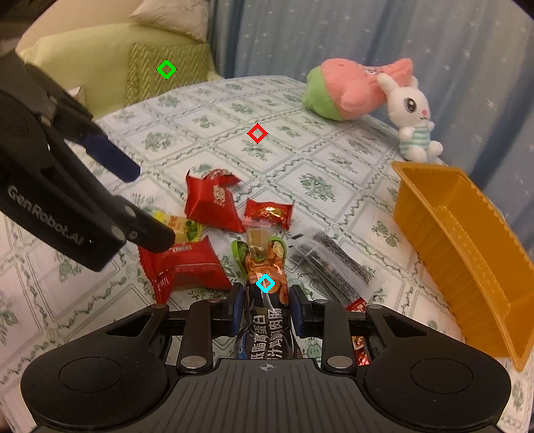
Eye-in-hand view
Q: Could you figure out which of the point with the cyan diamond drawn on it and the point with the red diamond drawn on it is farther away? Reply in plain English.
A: That's the point with the red diamond drawn on it.
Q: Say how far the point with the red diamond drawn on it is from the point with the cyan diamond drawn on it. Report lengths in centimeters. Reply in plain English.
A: Estimated: 27.8 cm.
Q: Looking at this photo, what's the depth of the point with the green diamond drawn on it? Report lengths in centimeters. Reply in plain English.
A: It's roughly 89.8 cm from the lens.
